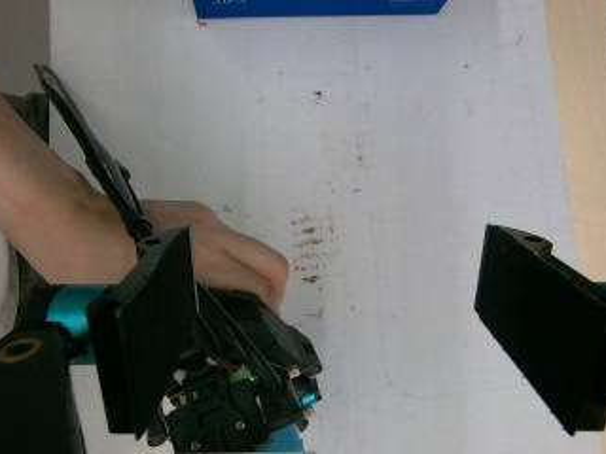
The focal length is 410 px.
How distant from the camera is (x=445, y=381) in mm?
391

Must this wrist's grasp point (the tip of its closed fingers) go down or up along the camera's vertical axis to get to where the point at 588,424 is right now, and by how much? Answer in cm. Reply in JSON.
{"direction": "down", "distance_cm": 2.9}

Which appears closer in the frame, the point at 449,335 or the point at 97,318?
the point at 97,318

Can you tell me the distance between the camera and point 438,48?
426 millimetres

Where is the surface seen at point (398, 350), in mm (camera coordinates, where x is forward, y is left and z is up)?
(390, -90, -117)

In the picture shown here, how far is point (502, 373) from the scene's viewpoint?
1.298 ft

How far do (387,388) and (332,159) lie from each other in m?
0.223

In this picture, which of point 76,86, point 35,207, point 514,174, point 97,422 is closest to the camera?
point 35,207

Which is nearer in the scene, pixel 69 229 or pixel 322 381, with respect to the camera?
pixel 69 229

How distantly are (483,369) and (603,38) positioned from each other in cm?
38.8

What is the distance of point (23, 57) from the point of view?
3.334 feet

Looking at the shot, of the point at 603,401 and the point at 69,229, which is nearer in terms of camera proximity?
the point at 603,401

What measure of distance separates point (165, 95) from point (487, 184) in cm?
33.0

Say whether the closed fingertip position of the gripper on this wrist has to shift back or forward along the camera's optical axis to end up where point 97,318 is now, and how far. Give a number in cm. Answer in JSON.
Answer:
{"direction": "back", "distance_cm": 4.7}

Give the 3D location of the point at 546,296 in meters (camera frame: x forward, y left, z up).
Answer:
(0.082, -0.048, -0.014)

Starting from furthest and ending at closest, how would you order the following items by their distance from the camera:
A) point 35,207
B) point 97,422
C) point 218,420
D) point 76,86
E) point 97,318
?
point 76,86, point 97,422, point 35,207, point 218,420, point 97,318

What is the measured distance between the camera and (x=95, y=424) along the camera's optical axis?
1.186 feet

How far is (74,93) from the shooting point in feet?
1.279

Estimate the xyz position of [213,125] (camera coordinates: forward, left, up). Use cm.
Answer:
(39.7, 8.7, 9.8)

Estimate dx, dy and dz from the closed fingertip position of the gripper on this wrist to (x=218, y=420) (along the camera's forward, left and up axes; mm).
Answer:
(54, 41, -73)

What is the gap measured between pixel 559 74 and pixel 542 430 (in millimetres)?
368

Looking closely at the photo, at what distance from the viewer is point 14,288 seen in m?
0.397

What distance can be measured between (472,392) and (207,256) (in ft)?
1.004

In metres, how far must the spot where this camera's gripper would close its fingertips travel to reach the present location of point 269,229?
0.282

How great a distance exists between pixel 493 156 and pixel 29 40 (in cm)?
114.5

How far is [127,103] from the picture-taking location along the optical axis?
39.3cm

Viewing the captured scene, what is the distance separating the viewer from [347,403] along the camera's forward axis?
38.1 centimetres
